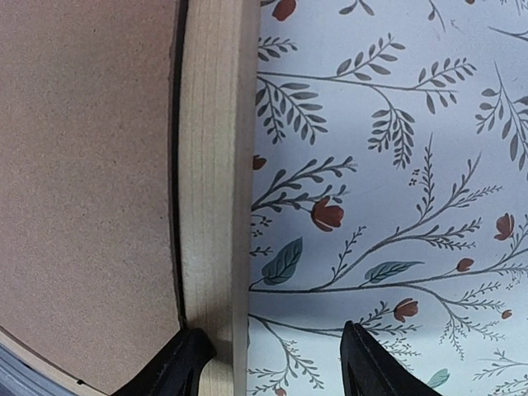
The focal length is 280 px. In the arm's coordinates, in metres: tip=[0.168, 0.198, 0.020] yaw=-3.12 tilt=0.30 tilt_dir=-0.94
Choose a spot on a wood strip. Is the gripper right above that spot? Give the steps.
Wood strip: at (217, 110)
Where the gripper would land: (277, 310)
Offset right in the image ~ -0.013 m
Offset up in the image ~ 0.078 m
Image right, in the arm's axes = (cos(yaw), sin(yaw)) = (cos(-3.12), sin(-3.12)) = (-1.000, -0.022)
Image up, in the arm's axes = (-sin(yaw), cos(yaw)) = (0.022, -1.000)
Move = offset right * image right + offset up * image up = -0.013 * (-1.000, -0.022) + 0.078 * (0.022, -1.000) = (0.015, -0.078) m
New position = tip + move = (0.168, 0.198) + (0.015, -0.078) = (0.183, 0.120) m
Distance to move = sqrt(0.015**2 + (-0.078)**2) = 0.079 m
Lined up (within 0.02 m)? 0.079 >= 0.02, so no
